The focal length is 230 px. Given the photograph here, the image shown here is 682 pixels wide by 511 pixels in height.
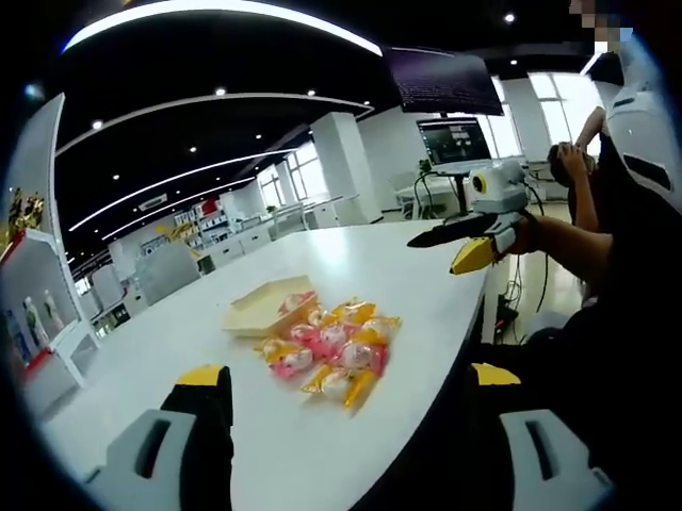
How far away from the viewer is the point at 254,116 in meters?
3.161

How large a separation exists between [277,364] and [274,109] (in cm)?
421.4

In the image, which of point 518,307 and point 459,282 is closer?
point 459,282

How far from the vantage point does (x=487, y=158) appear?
830 mm

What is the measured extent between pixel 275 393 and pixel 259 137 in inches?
201.72

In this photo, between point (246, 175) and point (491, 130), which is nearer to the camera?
point (491, 130)

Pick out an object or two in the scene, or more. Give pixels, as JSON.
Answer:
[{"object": "dark sleeve", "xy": [630, 245]}]

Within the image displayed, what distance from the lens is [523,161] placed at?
113.26 inches

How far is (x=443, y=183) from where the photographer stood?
211.9cm

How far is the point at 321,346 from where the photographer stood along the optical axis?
0.903 ft

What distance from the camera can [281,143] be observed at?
4700mm

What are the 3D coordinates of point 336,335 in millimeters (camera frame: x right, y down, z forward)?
(-16, 99, 283)

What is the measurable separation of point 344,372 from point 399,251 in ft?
1.353

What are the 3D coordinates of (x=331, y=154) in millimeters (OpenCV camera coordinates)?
(-325, -2067, 4079)

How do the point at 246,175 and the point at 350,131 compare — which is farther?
the point at 246,175

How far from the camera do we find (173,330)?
0.466m

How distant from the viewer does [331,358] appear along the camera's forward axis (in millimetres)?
247

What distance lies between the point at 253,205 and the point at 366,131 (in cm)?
334.7
